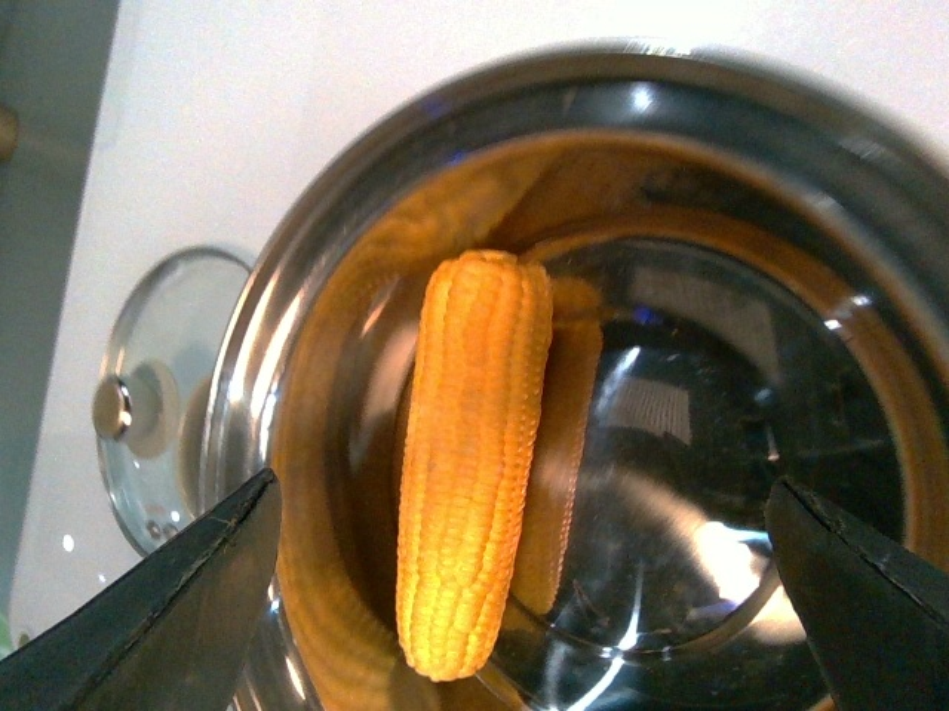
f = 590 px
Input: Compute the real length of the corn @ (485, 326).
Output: ~16.0 centimeters
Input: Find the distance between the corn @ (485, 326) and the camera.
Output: ~20.5 centimeters
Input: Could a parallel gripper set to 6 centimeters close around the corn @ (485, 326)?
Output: yes
